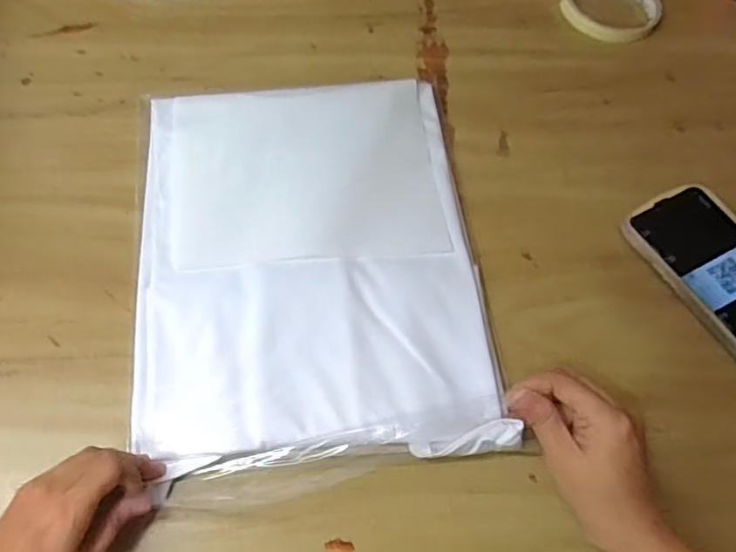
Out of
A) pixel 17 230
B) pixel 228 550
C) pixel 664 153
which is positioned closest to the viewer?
pixel 228 550

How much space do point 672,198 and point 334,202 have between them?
0.274 meters

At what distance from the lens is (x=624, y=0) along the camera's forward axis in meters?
0.632

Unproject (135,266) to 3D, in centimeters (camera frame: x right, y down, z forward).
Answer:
(-18.6, -0.8, 42.8)

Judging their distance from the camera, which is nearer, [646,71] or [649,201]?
[649,201]

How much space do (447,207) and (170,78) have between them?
288mm

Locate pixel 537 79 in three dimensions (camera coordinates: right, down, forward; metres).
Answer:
(0.149, -0.181, 0.581)

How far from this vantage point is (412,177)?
49.3 centimetres

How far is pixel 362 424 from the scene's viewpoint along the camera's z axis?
388 mm

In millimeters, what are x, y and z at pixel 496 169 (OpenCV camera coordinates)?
(104, -90, 527)

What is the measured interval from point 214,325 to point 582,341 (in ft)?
0.897

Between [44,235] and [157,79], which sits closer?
[44,235]

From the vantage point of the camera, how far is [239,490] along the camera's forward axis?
0.367 metres

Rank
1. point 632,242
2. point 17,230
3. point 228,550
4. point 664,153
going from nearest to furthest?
point 228,550 → point 17,230 → point 632,242 → point 664,153

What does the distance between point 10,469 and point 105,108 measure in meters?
0.329

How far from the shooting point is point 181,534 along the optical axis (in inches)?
13.85

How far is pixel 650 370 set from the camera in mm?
459

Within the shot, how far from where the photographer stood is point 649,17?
62.4 cm

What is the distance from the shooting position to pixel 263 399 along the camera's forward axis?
385 mm

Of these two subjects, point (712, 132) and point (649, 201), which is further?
point (712, 132)

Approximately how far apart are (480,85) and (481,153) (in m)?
0.079

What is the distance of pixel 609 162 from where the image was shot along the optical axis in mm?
546

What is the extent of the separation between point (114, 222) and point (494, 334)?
0.315m
